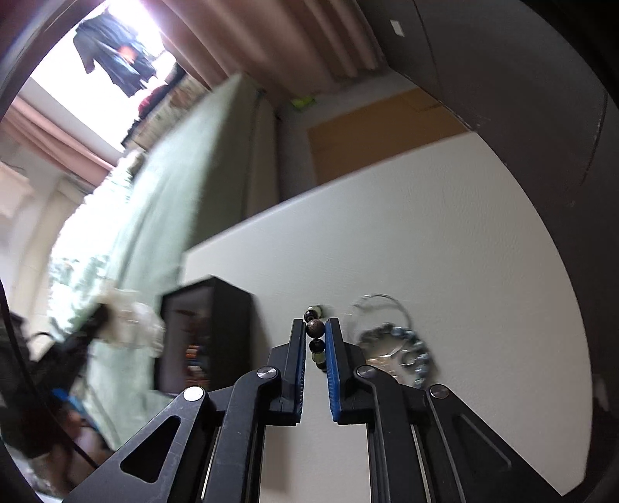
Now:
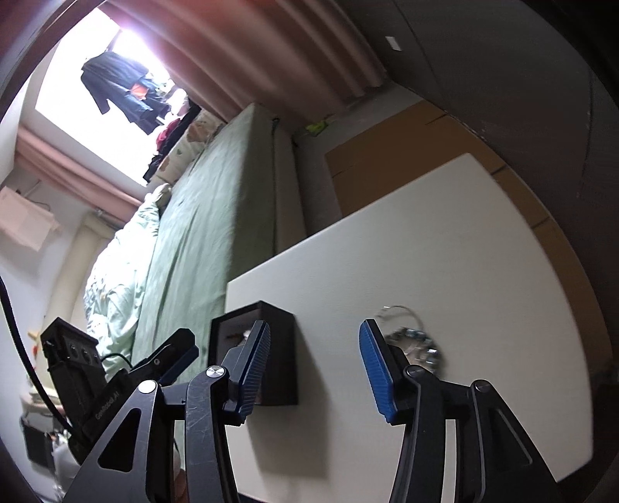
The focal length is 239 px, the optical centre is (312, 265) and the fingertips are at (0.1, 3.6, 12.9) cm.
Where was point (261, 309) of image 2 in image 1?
[215, 286]
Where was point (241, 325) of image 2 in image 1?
[192, 303]
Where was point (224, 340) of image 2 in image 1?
[175, 318]
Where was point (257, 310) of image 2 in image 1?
[210, 288]
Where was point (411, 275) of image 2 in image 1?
[399, 259]
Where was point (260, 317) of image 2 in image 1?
[212, 297]
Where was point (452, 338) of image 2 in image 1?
[445, 338]
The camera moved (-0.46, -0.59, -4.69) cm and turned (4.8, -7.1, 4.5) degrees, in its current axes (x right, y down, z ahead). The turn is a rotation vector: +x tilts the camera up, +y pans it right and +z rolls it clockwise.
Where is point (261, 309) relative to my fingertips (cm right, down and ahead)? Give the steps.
Same point in image 1: (215, 286)
Lens distortion: too large to triangulate
Depth ≈ 25.1 cm
Right of the camera ≈ -5.5 cm
Down from the camera ≈ 4.7 cm
Offset = (right, down, depth) - fingertips = (-5.5, 4.7, 25.1) - (0.1, 3.6, 12.9) = (-5.6, 1.1, 12.2) cm
Is that point where the fingertips would close? no
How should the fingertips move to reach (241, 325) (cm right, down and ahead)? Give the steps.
Same point in image 1: (192, 303)
Lens distortion: too large to triangulate
Depth ≈ 30.3 cm
Right of the camera ≈ -9.4 cm
Down from the camera ≈ 7.9 cm
Offset = (right, down, depth) - fingertips = (-9.4, 7.9, 30.3) - (0.1, 3.6, 12.9) = (-9.5, 4.3, 17.4) cm
Is that point where the fingertips would close? no
